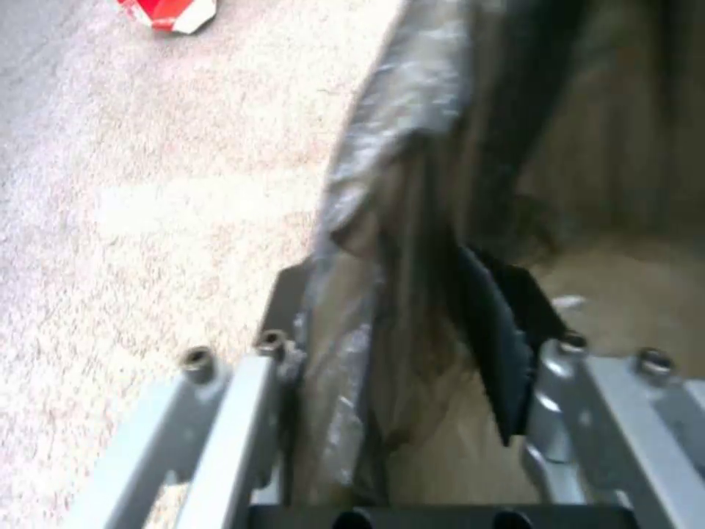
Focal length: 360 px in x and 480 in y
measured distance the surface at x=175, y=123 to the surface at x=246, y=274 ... 7.2 inches
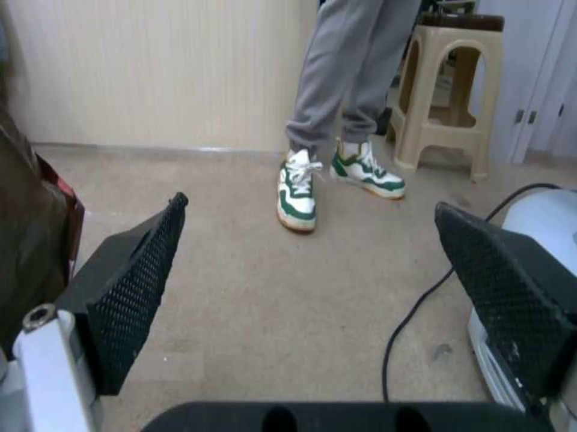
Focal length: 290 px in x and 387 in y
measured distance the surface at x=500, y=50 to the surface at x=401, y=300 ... 33.7 inches
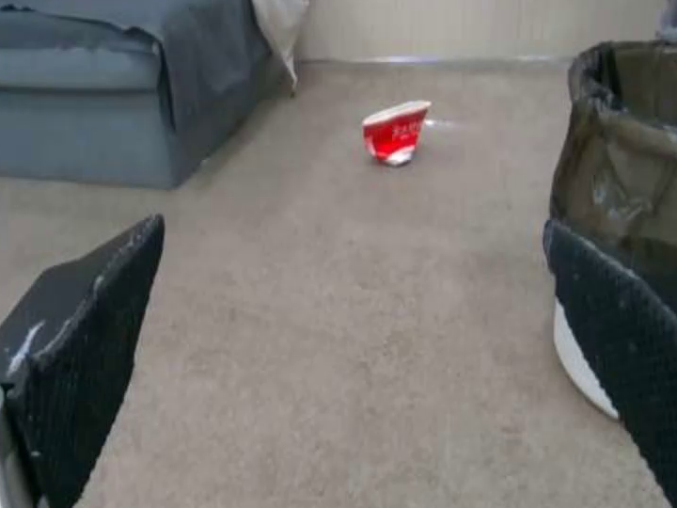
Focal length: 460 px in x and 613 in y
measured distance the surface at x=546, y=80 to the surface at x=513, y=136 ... 13.8 inches
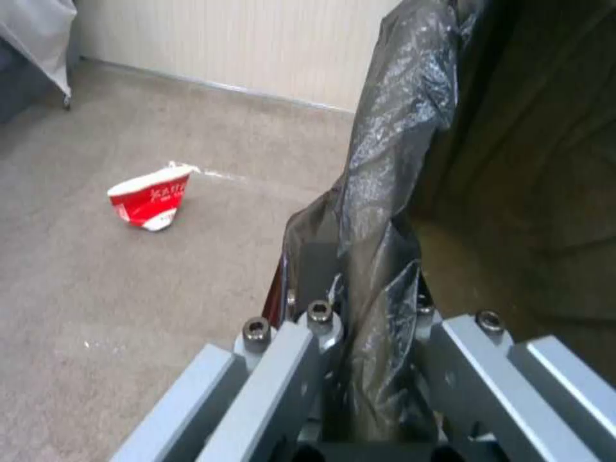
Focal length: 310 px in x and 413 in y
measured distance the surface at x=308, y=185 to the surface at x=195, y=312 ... 17.0 inches
